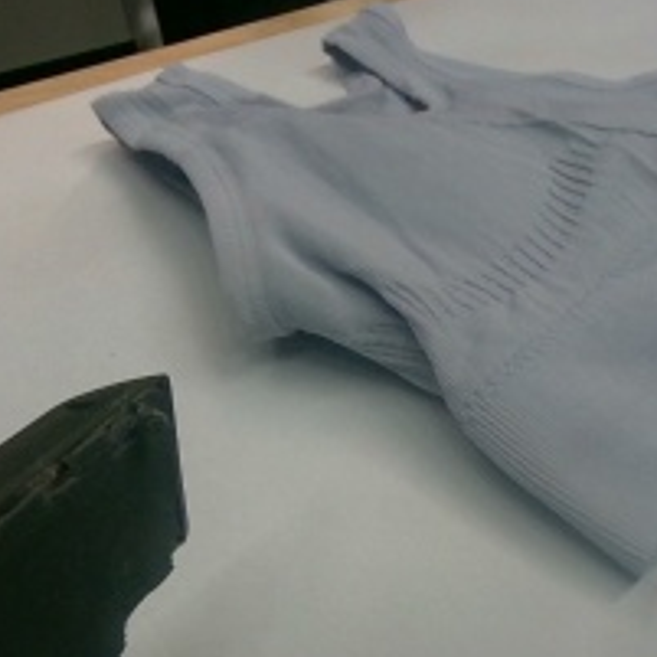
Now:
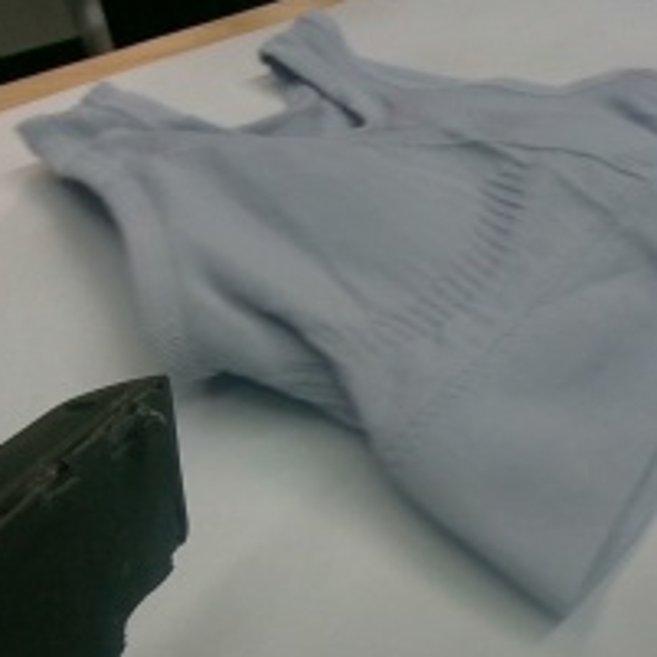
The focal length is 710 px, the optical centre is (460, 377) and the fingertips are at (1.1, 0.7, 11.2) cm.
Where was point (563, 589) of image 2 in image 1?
[640, 549]
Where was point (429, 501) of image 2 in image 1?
[505, 459]
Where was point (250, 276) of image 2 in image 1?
[327, 238]
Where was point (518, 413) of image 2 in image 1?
[591, 379]
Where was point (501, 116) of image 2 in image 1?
[564, 104]
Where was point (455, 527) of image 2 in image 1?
[530, 485]
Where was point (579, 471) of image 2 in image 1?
[652, 438]
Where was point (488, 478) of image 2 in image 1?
[564, 439]
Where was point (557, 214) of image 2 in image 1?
[627, 192]
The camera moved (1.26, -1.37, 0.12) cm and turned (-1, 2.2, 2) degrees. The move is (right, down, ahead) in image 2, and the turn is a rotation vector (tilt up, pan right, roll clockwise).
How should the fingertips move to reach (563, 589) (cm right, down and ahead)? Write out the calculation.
In image 1: (640, 549)
Lens distortion: small
Without the rotation = (640, 549) rotated by (1, -2.2, -2) degrees = (616, 529)
Parallax in y = 529 - 589 = -60 px
Pixels from centre = 529 - 377 = 152 px
Depth = (focal length · move down - pixels from centre · move ahead) / parallax = (710 · (-1.37) - 152 · 0.12) / (-60) = (-972.7 - 18.24) / (-60) = -990.94 / (-60) = 16.5 cm
Right of the camera = (x - centre x) · depth / focal length = (563 - 460) · 16.5 / 710 = 2.4 cm
Down from the camera = (y - centre y) · depth / focal length = (589 - 377) · 16.5 / 710 = 4.9 cm
From the fingertips = (right, down, depth) - fingertips = (2.4, 4.9, 16.5) - (1.1, 0.7, 11.2) = (1.3, 4.2, 5.3) cm
Would the fingertips close on that exact spot? no
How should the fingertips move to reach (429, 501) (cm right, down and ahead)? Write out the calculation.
In image 1: (505, 459)
Lens distortion: small
Without the rotation = (505, 459) rotated by (1, -2.2, -2) degrees = (480, 445)
Parallax in y = 445 - 501 = -56 px
Pixels from centre = 445 - 377 = 68 px
Depth = (focal length · move down - pixels from centre · move ahead) / parallax = (710 · (-1.37) - 68 · 0.12) / (-56) = (-972.7 - 8.16) / (-56) = -980.86 / (-56) = 17.5 cm
Right of the camera = (x - centre x) · depth / focal length = (429 - 460) · 17.5 / 710 = -0.8 cm
Down from the camera = (y - centre y) · depth / focal length = (501 - 377) · 17.5 / 710 = 3.1 cm
From the fingertips = (right, down, depth) - fingertips = (-0.8, 3.1, 17.5) - (1.1, 0.7, 11.2) = (-1.9, 2.4, 6.3) cm
Would the fingertips close on that exact spot? no
